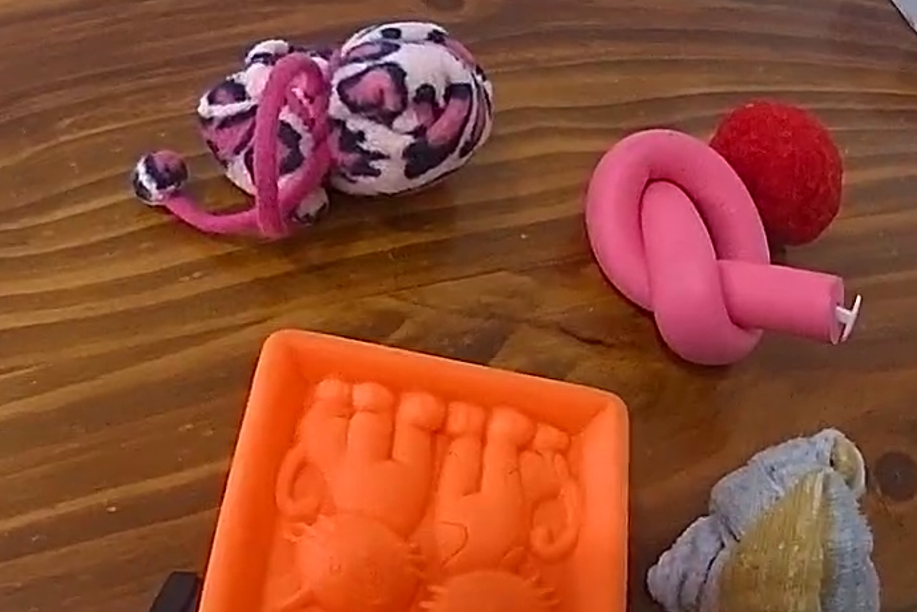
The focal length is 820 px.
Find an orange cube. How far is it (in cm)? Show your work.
Position in the image: (412, 591)
Edge pixels: (217, 529), (625, 599)
Span in pixels = √((625 − 217)² + (599 − 529)²) = 414 px
Physical span ≈ 5.3 cm
Depth = focal length × physical span / span in pixels = 820 × 5.3 / 414 = 10.5 cm
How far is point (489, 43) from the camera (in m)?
0.249
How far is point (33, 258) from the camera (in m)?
0.176
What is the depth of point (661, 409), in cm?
18.4
